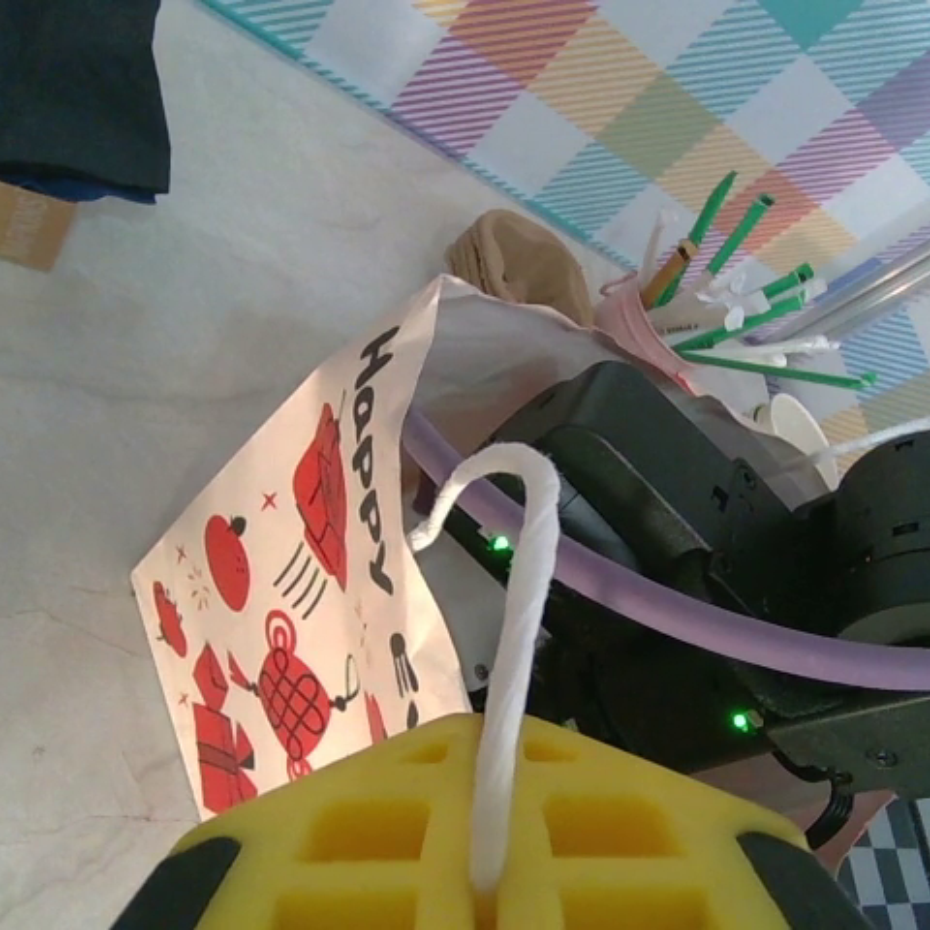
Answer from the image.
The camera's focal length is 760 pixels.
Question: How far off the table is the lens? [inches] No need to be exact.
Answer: The camera is at 15 inches.

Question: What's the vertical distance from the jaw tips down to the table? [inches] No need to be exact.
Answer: The tips are 12 inches up.

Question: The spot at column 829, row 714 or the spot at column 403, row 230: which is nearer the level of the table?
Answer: The spot at column 403, row 230 is lower.

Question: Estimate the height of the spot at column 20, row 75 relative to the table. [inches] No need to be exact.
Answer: Its height is 2 inches.

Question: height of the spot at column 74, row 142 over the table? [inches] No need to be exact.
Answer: Its height is 3 inches.

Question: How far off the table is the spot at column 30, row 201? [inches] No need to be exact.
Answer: Its height is 2 inches.

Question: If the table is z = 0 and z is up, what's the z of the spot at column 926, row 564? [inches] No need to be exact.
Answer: Its height is 12 inches.

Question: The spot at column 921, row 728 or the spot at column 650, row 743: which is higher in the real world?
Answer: It's the spot at column 921, row 728.

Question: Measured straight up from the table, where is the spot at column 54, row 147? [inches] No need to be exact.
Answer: Its height is 3 inches.

